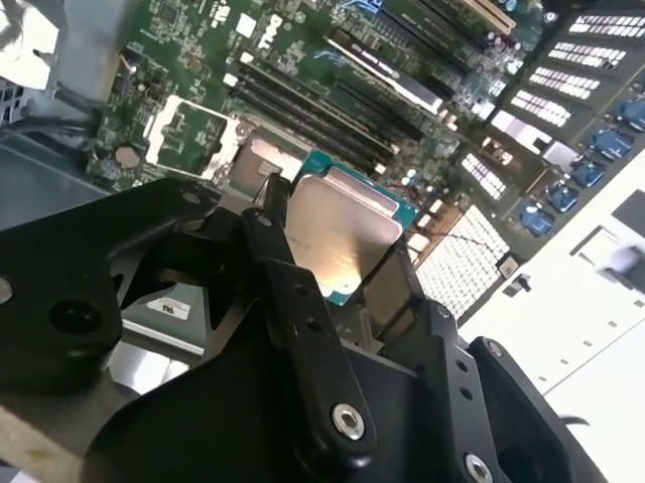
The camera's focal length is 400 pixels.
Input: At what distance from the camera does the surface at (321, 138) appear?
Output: 348 mm
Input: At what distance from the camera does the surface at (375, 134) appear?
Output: 347 mm
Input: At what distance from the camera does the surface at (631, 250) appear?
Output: 443 mm
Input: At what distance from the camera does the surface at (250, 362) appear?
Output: 74 mm
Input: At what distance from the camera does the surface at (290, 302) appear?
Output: 80 mm
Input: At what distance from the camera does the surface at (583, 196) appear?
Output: 241 mm
